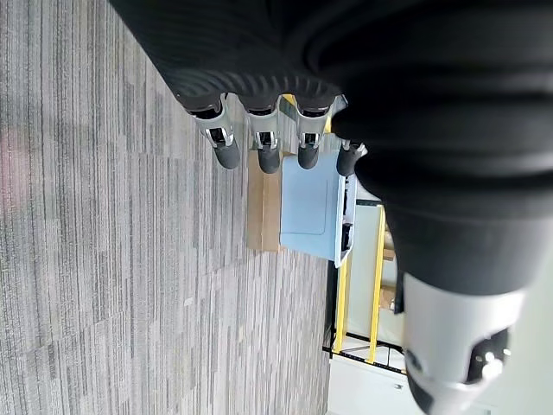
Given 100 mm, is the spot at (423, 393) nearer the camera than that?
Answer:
yes
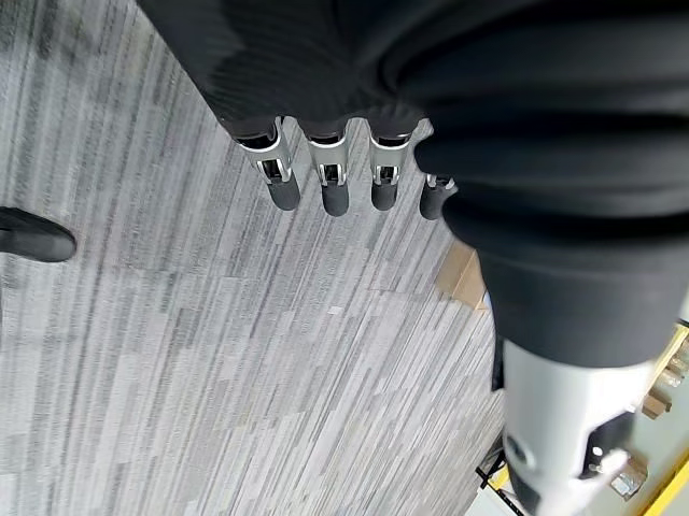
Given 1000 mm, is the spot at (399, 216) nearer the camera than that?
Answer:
yes
